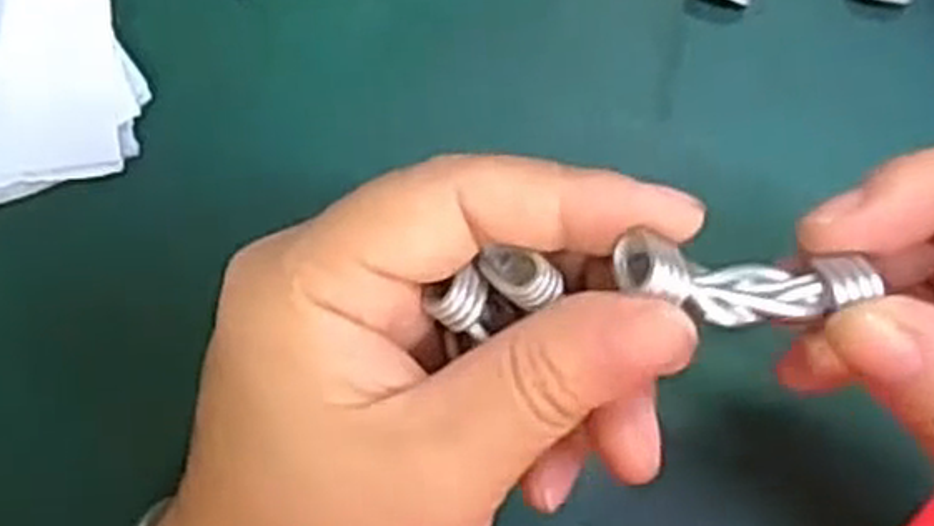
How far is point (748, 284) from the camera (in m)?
0.203
